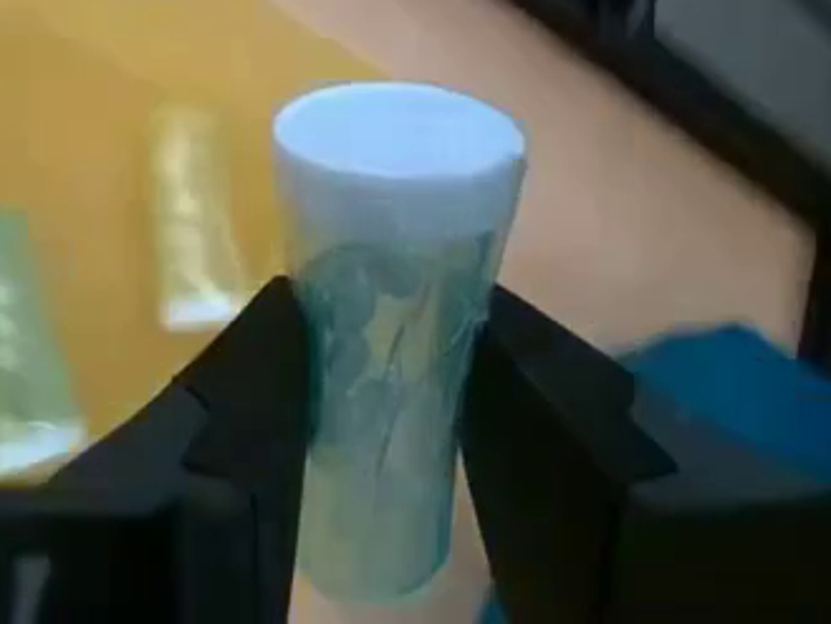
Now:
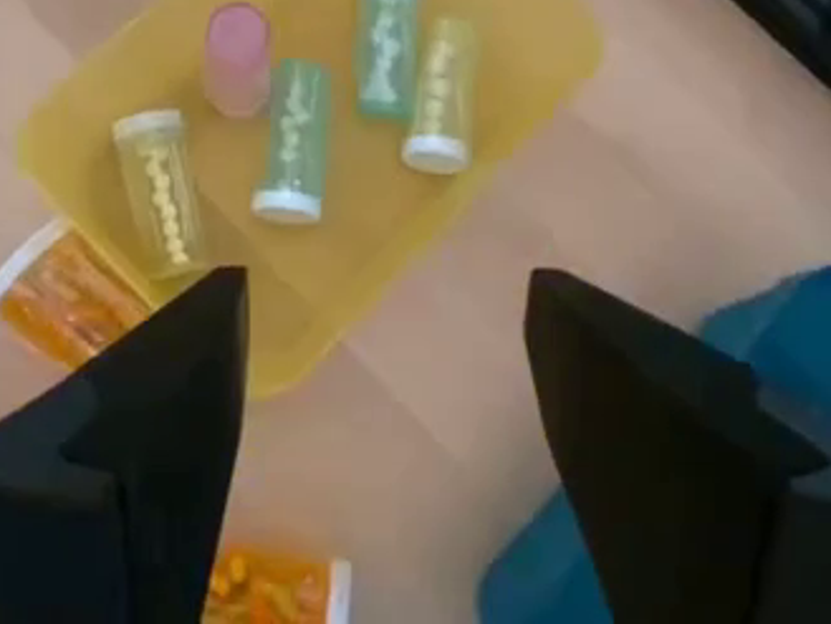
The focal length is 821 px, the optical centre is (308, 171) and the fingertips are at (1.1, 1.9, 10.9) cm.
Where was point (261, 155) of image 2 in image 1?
out of view
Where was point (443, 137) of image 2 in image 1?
[222, 290]
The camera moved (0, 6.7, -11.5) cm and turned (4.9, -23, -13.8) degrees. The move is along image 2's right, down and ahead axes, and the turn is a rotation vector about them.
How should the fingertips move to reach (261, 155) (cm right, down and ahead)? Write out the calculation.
Same point in image 1: out of view, so can't triangulate
Depth ~ 34.0 cm
Right of the camera = (x - centre x) * depth / focal length = (261 - 308) * 34.0 / 821 = -1.9 cm
Down from the camera = (y - centre y) * depth / focal length = (155 - 171) * 34.0 / 821 = -0.7 cm
From the fingertips = (right, down, depth) - fingertips = (-1.9, -0.7, 34.0) - (1.1, 1.9, 10.9) = (-3.0, -2.6, 23.1) cm
Between the fingers? no
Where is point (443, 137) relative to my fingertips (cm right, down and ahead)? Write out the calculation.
Same point in image 1: (222, 290)
Lens distortion: small
Without the rotation = (222, 290) rotated by (-4.9, 23, 13.8) degrees = (520, 384)
Disparity in y = 384 - 137 = 247 px
Pixels from centre = 384 - 171 = 213 px
Depth = (focal length * move down - pixels from centre * move ahead) / disparity = (821 * 6.7 - 213 * (-11.5)) / 247 = (5500.7 - (-2449.5)) / 247 = 7950.2 / 247 = 32.2 cm
Right of the camera = (x - centre x) * depth / focal length = (443 - 308) * 32.2 / 821 = 5.3 cm
Down from the camera = (y - centre y) * depth / focal length = (137 - 171) * 32.2 / 821 = -1.3 cm
From the fingertips = (right, down, depth) - fingertips = (5.3, -1.3, 32.2) - (1.1, 1.9, 10.9) = (4.2, -3.2, 21.3) cm
Between the fingers? no
